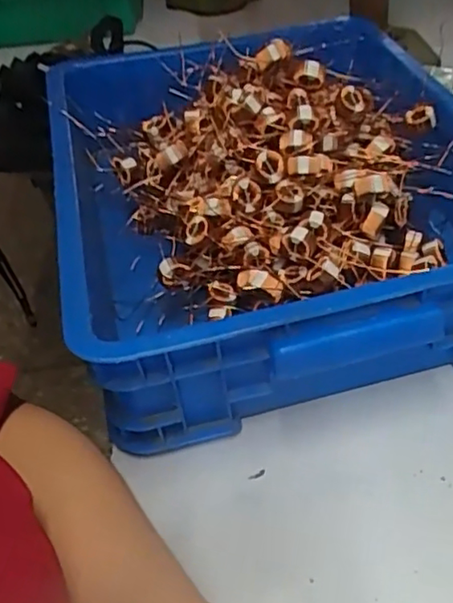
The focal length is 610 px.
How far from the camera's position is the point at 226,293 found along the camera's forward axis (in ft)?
1.50

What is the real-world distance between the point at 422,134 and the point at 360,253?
12.1 centimetres

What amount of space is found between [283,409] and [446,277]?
0.14 meters

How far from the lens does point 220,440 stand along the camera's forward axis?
39.5 cm

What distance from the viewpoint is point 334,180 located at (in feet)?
1.51

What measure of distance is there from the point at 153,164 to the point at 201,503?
290 millimetres

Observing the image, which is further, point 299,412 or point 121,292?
point 121,292

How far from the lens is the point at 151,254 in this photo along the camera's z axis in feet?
1.73

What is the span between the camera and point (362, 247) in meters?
0.44

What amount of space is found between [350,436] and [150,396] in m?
0.13

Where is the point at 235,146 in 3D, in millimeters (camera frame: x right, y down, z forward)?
(10, -116, 490)

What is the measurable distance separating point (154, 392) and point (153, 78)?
357 millimetres

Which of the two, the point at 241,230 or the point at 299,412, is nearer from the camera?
the point at 299,412

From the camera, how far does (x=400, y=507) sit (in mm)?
343

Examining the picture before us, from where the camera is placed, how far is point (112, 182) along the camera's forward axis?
615 mm

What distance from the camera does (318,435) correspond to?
15.44 inches

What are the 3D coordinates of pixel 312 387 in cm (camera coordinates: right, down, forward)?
(5.9, 6.0, 40.2)

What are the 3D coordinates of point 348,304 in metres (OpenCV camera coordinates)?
(0.071, 0.003, 0.344)

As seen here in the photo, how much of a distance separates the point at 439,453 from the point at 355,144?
0.25 metres

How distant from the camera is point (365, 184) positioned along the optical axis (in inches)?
17.19
